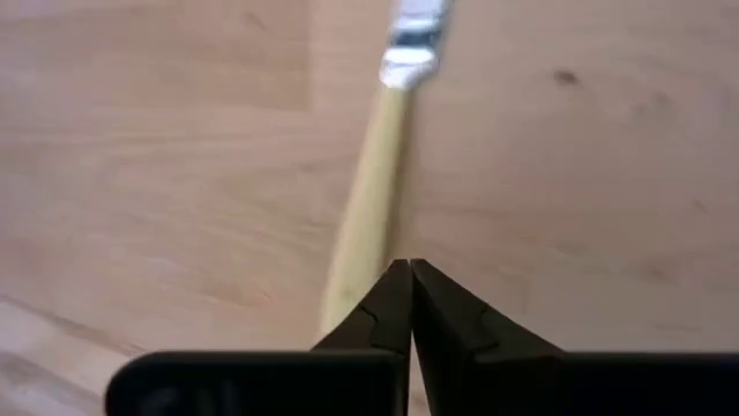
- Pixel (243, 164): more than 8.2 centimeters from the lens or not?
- Yes.
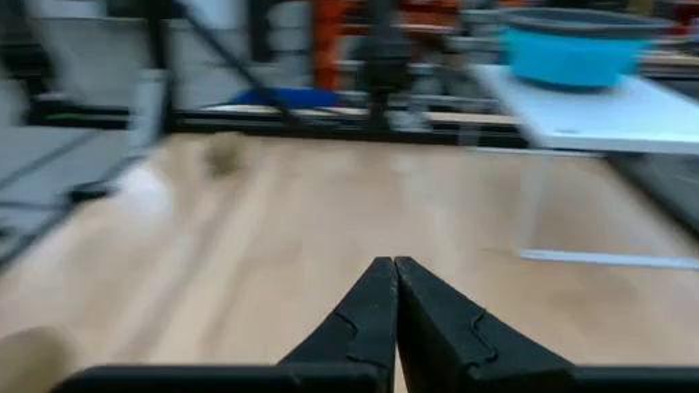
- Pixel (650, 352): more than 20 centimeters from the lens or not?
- Yes.
